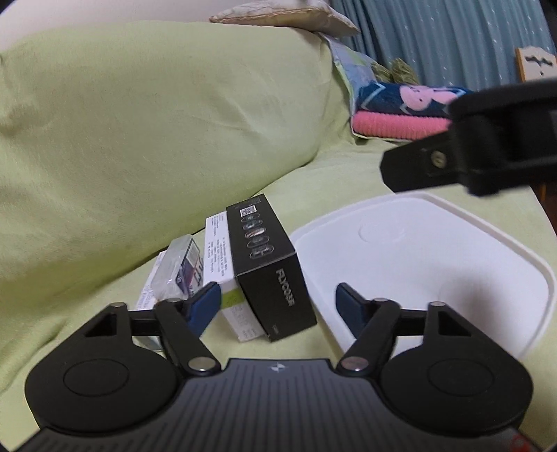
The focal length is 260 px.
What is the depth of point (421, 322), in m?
0.084
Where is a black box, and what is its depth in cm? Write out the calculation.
Position in the image: (265, 264)
Edge pixels: (236, 279), (297, 256)
Size in pixels = √((297 - 236)² + (279 - 256)²) = 65 px
True size ≈ 4.3 cm
Distance = focal length · true size / size in pixels = 260 · 4.3 / 65 = 17.2 cm
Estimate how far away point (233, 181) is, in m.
0.487
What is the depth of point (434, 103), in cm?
67.2
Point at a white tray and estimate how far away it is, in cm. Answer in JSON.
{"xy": [414, 250], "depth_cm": 25.2}
